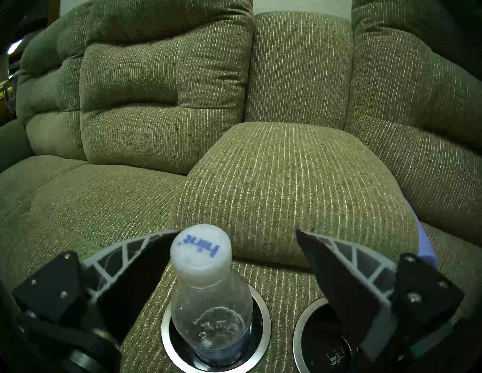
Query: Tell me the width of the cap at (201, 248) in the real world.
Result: Approx. 0.033 meters.
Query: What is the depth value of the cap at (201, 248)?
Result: Approx. 0.097 meters.
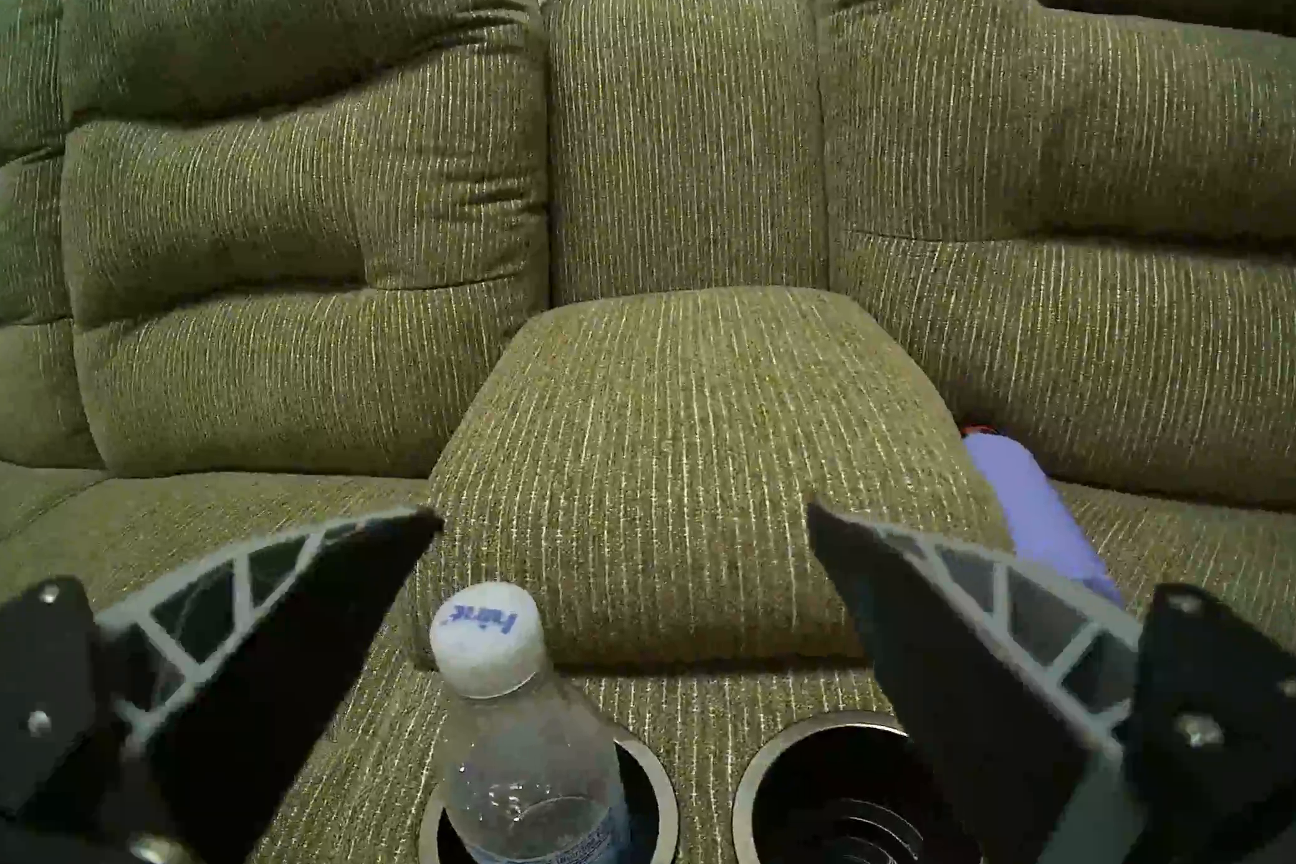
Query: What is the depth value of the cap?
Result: Approx. 0.174 meters.
